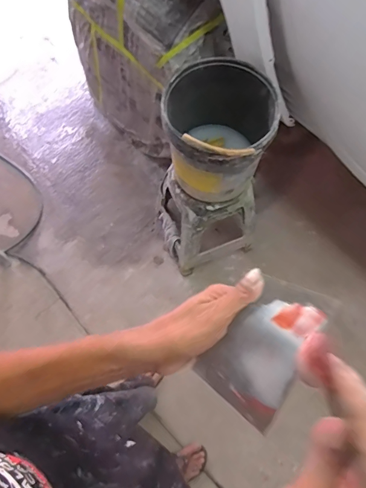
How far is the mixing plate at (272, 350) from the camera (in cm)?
38.2
